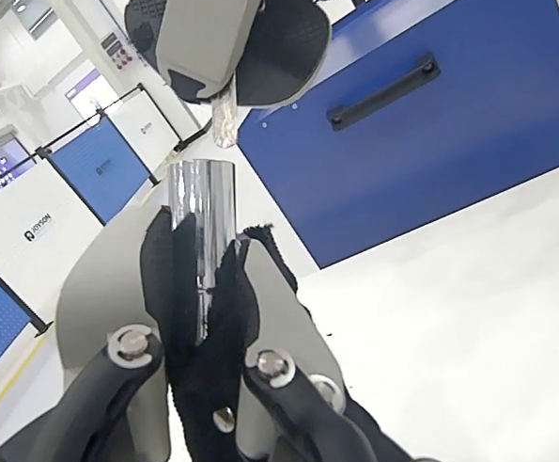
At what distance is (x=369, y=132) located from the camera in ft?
2.052

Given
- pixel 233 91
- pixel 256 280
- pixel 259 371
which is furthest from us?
pixel 233 91

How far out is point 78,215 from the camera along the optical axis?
13.930 feet

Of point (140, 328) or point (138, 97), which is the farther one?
point (138, 97)

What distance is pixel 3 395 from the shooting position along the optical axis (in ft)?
8.750

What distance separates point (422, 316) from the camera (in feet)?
1.578

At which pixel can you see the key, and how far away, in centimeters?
[222, 119], 13.6 centimeters

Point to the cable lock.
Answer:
(205, 222)

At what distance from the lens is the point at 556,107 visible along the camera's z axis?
0.589 metres

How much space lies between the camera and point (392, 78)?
0.591 meters

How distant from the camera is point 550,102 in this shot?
58.6 cm

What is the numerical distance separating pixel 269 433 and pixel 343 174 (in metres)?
0.595

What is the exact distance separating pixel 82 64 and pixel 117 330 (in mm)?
6931

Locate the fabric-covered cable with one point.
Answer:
(211,442)

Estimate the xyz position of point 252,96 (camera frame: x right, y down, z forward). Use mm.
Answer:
(-8, -41, 140)

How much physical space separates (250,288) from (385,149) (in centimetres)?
55.7

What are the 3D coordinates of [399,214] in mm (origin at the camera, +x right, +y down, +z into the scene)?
(169, -23, 677)

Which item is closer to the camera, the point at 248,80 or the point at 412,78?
the point at 248,80

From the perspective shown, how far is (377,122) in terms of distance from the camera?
0.618 meters

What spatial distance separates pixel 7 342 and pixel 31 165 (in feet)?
5.871
